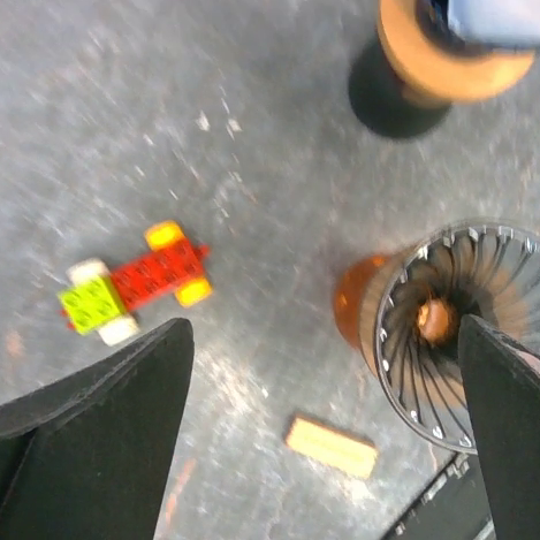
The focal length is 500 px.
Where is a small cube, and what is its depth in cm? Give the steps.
Location: (90, 301)
Edges: (68, 315), (115, 292)
Size in pixels = sqrt((115 - 68)**2 + (315 - 292)**2) = 52 px
Actual size ~ 3.6 cm
Depth = focal length * actual size / size in pixels = 500 * 3.6 / 52 = 34.6 cm
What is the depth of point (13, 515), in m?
0.064
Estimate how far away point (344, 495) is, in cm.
42.4
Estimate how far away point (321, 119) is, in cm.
42.0
